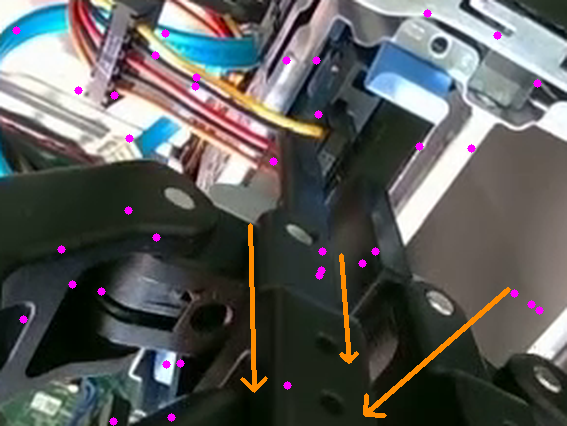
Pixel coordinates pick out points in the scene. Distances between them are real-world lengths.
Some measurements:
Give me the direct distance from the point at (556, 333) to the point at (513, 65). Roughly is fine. approximately 61 millimetres
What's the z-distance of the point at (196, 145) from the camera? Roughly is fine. approximately 249 millimetres
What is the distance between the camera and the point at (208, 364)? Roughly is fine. approximately 113 millimetres
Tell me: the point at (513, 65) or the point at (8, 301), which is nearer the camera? the point at (8, 301)
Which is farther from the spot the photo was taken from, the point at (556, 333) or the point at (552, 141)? the point at (552, 141)
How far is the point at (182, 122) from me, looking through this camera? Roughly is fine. approximately 163 millimetres
